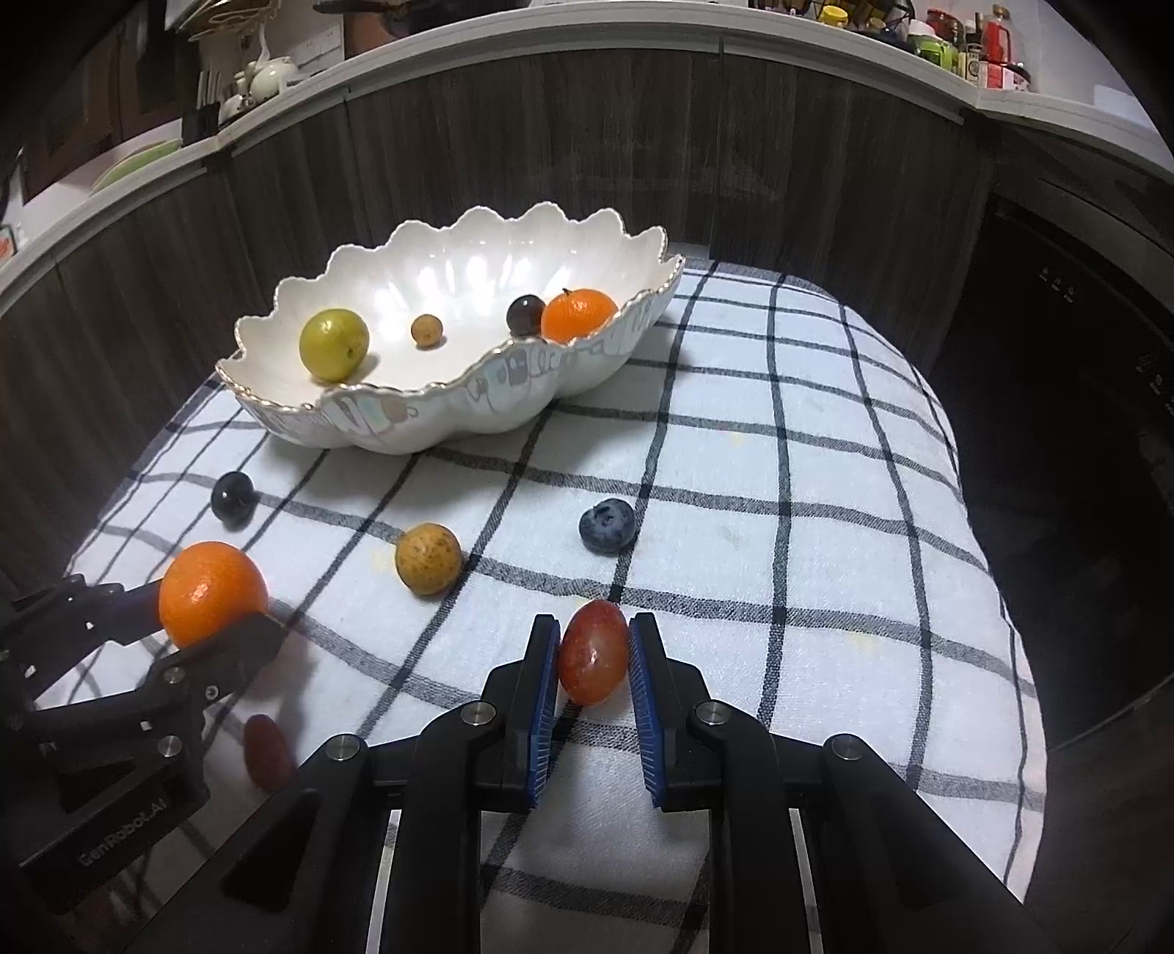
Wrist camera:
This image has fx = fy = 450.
With axes x right, y down, z forward, give the vector in millimetres that goes from the camera to the red grape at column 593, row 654.
(0, 38, 112)
x, y, z in millimetres of the blueberry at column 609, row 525 relative to the camera (x right, y down, z forward)?
(6, 7, 169)
